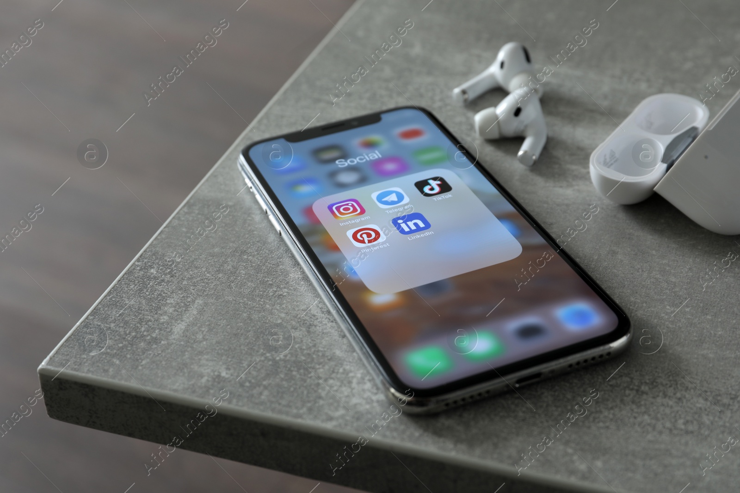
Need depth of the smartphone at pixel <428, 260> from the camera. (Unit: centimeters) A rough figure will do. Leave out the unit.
31
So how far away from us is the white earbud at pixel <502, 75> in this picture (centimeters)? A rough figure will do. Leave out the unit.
40
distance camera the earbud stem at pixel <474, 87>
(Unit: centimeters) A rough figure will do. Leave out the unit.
40
